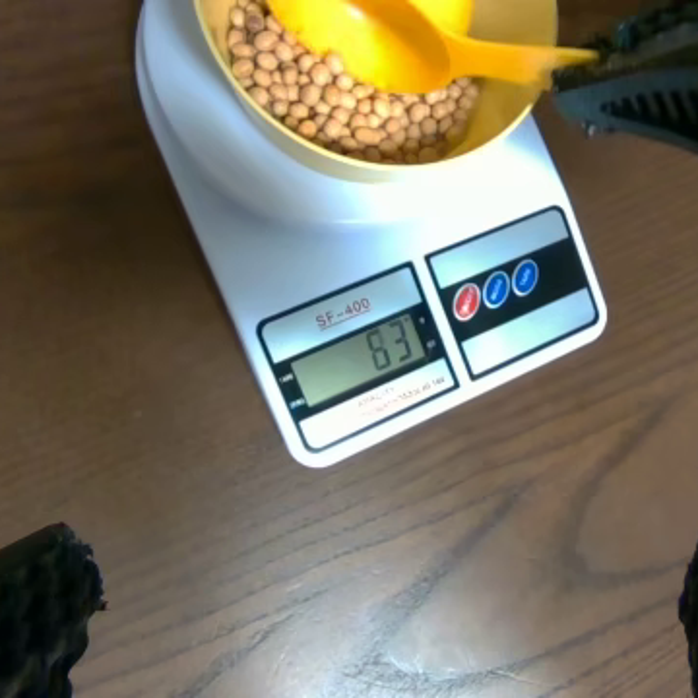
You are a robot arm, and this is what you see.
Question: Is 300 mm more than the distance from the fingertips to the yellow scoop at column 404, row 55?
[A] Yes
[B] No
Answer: [A] Yes

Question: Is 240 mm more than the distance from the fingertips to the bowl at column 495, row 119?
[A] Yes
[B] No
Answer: [A] Yes

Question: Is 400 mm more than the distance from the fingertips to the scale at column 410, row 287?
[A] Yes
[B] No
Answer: [A] Yes

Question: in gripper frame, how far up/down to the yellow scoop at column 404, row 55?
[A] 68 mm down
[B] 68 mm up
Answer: [B] 68 mm up

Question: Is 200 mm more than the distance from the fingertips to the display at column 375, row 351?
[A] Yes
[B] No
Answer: [A] Yes

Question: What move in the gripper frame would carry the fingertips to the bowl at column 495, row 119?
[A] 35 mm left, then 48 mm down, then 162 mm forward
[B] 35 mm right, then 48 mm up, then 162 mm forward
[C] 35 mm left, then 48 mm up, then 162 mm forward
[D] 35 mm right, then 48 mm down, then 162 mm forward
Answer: [B] 35 mm right, then 48 mm up, then 162 mm forward

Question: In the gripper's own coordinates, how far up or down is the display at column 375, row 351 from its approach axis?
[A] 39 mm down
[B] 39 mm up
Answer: [A] 39 mm down

